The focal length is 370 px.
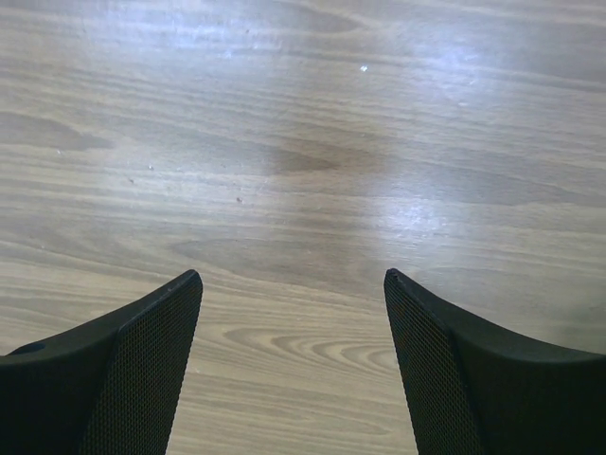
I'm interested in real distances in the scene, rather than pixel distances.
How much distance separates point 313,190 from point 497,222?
112 millimetres

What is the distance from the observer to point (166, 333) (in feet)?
0.371

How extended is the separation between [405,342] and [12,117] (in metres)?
0.252

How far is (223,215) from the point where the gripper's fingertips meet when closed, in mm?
100

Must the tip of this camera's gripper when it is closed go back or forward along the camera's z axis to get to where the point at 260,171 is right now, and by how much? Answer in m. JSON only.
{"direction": "forward", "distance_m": 0.072}

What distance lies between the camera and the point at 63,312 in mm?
277

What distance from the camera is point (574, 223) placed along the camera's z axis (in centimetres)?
21.8

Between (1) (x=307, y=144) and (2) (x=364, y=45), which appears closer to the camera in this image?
(2) (x=364, y=45)

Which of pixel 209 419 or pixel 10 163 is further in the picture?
pixel 209 419

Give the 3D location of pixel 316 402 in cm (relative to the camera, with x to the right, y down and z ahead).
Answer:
(0.9, 13.7, 29.3)

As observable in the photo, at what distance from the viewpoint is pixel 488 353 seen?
69mm

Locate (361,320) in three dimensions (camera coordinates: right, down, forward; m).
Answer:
(0.039, 0.063, 0.258)

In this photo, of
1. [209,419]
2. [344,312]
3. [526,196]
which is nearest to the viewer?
[526,196]

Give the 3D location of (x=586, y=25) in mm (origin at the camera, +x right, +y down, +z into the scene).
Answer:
(136, -99, 178)

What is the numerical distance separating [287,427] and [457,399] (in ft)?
0.869

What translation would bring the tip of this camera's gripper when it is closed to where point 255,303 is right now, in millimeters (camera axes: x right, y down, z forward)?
(-29, 32, 110)

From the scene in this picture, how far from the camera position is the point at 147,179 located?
0.228 metres

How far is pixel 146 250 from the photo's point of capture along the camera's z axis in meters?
0.249

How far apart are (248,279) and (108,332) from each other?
165 mm

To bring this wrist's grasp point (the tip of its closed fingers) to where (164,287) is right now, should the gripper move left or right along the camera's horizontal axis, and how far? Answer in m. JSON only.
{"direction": "left", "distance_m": 0.042}

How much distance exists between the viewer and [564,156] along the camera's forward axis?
0.203 m

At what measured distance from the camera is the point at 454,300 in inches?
9.65

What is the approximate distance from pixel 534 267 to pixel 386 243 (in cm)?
9.4

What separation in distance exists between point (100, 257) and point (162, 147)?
95mm

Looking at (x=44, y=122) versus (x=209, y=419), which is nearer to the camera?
(x=44, y=122)

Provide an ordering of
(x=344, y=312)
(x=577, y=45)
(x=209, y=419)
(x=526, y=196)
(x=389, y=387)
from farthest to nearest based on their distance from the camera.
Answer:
(x=209, y=419) → (x=389, y=387) → (x=344, y=312) → (x=526, y=196) → (x=577, y=45)

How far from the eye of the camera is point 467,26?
182 millimetres
